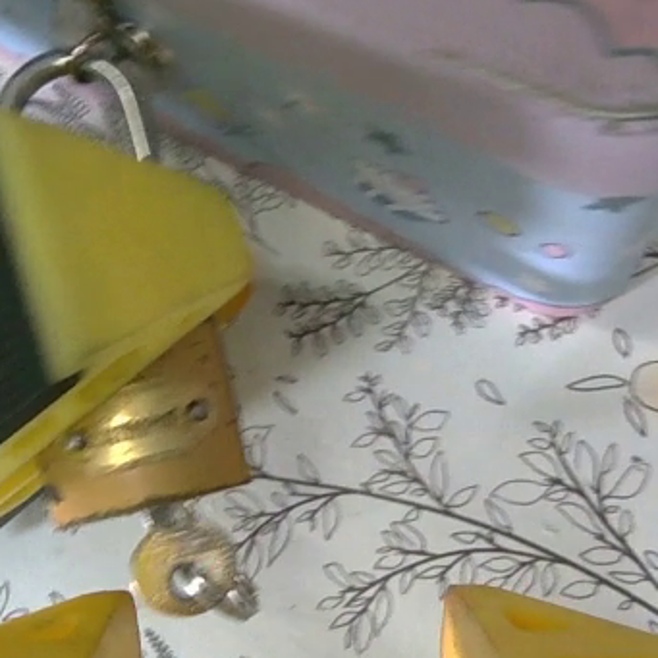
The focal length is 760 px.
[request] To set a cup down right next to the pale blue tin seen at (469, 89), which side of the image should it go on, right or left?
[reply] right
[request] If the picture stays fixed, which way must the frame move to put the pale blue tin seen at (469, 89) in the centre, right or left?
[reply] right
